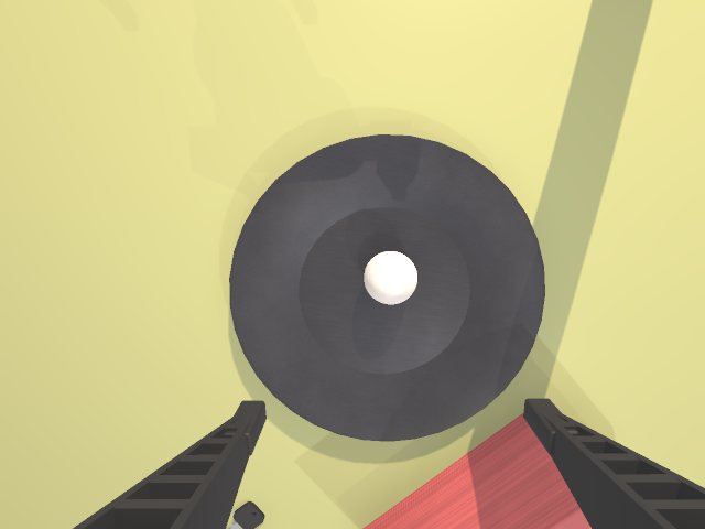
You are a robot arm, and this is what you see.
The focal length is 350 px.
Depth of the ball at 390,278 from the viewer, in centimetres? 24.2 cm or so.
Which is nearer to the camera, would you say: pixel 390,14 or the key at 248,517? pixel 390,14
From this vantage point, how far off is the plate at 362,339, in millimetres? It's roughly 291 mm from the lens.
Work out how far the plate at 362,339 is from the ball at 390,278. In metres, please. 0.075 m
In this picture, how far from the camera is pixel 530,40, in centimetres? Maybe 25.5 cm.
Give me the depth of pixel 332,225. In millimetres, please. 277 mm from the camera.
